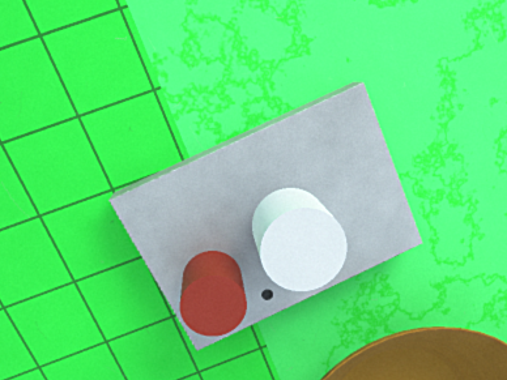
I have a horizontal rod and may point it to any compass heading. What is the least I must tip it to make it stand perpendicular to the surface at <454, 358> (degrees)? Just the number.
45

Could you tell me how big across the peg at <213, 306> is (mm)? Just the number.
32

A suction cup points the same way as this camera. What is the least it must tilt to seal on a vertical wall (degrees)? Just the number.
77

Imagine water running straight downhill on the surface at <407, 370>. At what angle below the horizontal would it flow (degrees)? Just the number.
0

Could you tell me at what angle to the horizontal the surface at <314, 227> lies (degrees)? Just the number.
0

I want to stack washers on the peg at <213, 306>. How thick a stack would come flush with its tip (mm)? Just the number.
37

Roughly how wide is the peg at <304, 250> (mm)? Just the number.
41

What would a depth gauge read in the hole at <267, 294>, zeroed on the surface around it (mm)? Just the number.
12

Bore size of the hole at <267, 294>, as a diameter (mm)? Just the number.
7

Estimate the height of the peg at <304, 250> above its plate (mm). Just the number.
45

